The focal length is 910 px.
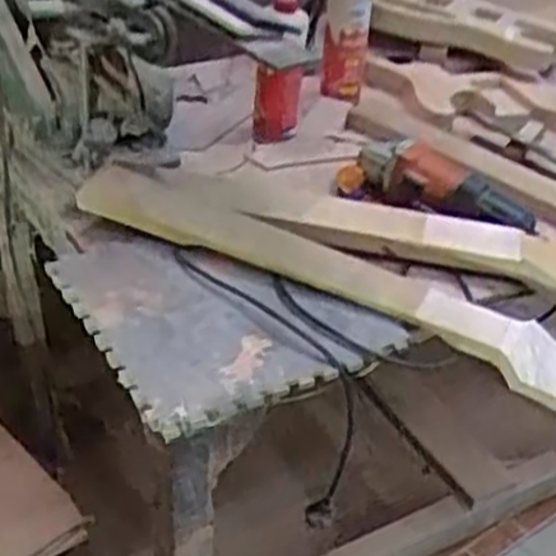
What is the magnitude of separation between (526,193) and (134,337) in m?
0.579

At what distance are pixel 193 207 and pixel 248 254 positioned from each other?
88 millimetres

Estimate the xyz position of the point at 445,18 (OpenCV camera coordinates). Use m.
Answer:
(0.281, -0.432, 1.556)

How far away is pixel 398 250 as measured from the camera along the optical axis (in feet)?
3.564

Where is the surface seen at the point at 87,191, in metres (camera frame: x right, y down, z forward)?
(-0.223, -0.100, 1.094)

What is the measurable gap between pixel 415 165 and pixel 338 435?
0.701 metres

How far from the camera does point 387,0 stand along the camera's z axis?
1447mm

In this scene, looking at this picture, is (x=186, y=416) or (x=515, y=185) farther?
(x=515, y=185)

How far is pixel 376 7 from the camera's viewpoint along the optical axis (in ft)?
4.658

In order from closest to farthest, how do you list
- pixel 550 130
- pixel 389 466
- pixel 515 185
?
1. pixel 515 185
2. pixel 550 130
3. pixel 389 466

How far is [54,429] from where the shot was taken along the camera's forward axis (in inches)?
63.27

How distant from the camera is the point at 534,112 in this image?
57.02 inches

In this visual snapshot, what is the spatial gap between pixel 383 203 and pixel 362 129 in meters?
0.277

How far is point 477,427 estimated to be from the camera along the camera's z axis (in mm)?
1882

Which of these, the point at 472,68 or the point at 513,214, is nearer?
the point at 513,214

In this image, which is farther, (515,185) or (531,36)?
(531,36)

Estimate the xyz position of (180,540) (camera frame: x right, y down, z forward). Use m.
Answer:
(-0.116, 0.310, 1.061)

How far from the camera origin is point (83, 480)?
1581mm

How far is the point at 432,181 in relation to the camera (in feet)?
3.937

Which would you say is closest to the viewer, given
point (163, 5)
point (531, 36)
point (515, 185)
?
point (163, 5)

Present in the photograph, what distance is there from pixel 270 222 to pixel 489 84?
0.562 m

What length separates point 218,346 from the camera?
921 mm

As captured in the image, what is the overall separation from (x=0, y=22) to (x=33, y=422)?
0.749 metres
